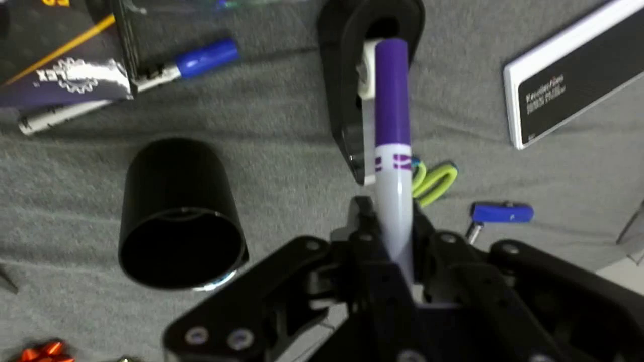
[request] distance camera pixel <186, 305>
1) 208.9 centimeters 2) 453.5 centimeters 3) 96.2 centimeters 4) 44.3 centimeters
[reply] 4) 44.3 centimeters
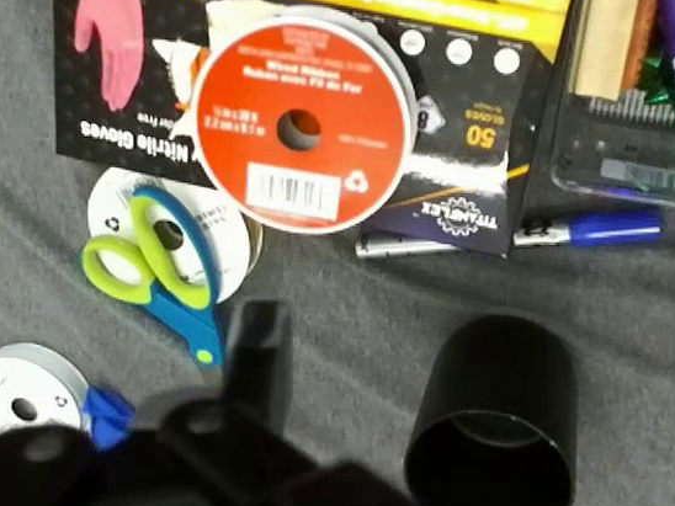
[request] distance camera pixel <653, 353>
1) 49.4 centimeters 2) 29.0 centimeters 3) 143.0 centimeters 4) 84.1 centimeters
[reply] 1) 49.4 centimeters
